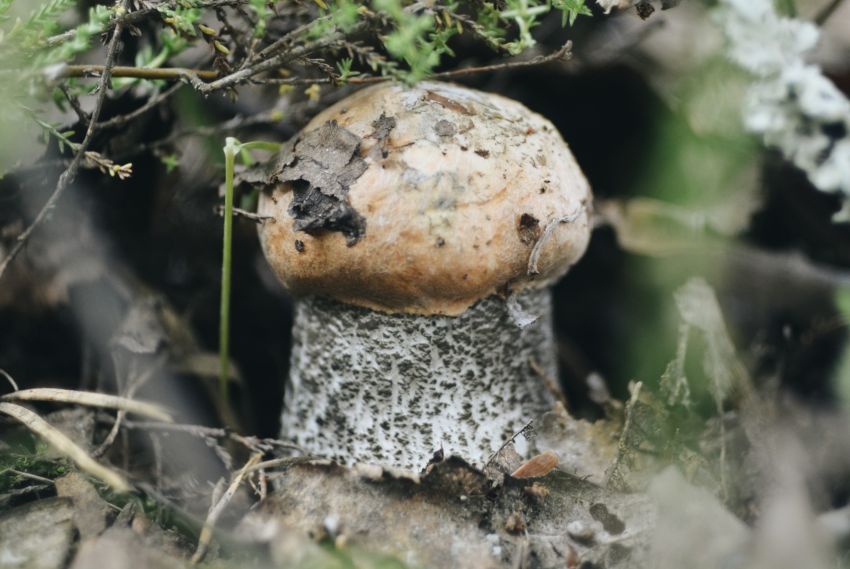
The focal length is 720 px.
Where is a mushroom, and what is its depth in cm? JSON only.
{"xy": [420, 269], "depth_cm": 10.9}
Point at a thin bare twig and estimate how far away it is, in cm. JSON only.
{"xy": [137, 72], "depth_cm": 11.8}
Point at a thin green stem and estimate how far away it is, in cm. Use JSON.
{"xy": [226, 274], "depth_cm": 12.4}
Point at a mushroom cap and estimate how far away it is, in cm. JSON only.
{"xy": [424, 201], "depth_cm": 10.8}
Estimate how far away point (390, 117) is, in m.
0.114
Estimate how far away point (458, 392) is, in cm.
12.4
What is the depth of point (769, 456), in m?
0.132
